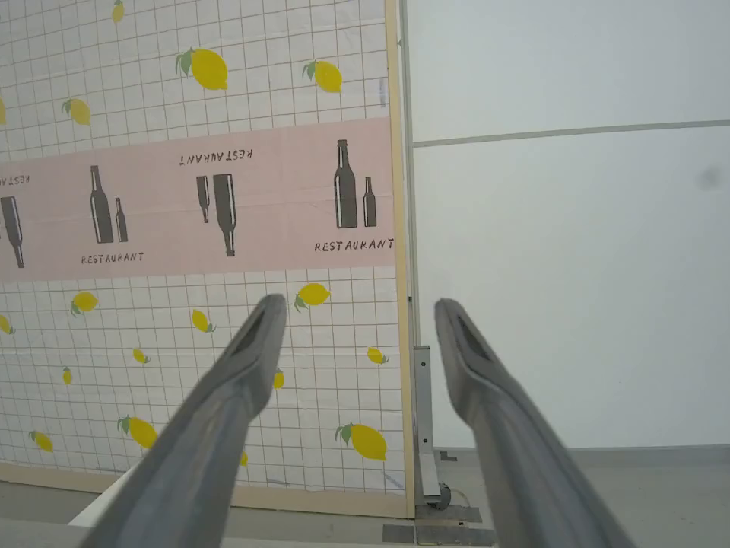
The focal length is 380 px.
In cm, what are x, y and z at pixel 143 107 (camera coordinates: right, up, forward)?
(-49.8, 37.5, 80.4)

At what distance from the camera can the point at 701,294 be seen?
0.911 meters

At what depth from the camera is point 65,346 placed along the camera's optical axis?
3.016ft

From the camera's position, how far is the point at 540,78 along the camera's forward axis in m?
0.878

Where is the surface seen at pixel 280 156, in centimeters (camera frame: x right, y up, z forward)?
(-18.1, 25.3, 79.1)

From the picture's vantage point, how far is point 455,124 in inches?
35.91

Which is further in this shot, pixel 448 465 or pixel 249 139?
pixel 448 465

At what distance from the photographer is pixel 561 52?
2.837 feet

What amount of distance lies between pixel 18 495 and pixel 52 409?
29.4 centimetres

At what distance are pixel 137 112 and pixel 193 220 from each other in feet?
0.899

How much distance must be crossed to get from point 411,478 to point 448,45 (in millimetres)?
1011

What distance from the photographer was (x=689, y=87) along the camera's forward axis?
85.0 centimetres

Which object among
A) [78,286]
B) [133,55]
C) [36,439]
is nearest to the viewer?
[133,55]

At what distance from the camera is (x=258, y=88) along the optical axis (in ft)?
2.537

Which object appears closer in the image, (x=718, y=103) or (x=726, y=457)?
(x=718, y=103)

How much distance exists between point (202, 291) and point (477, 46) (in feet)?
2.832

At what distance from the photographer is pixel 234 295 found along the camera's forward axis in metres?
0.848

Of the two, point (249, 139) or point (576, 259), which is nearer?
point (249, 139)

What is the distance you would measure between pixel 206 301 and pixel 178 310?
0.079 m

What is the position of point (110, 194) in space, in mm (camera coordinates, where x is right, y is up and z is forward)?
(-600, 188, 842)

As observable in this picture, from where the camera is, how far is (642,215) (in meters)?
0.900

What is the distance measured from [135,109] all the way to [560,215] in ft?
3.350

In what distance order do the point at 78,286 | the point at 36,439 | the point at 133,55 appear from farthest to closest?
the point at 36,439 → the point at 78,286 → the point at 133,55
